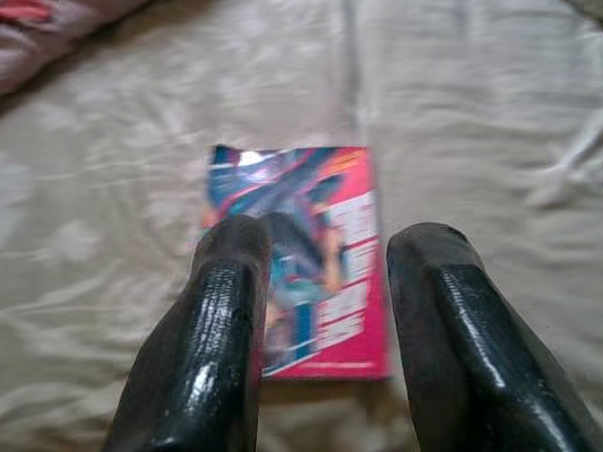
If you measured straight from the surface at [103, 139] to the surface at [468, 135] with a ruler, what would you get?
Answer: About 36.2 centimetres.
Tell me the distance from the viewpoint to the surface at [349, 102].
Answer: 47.3 centimetres.
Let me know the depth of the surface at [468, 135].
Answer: Somewhere near 45.9 centimetres.
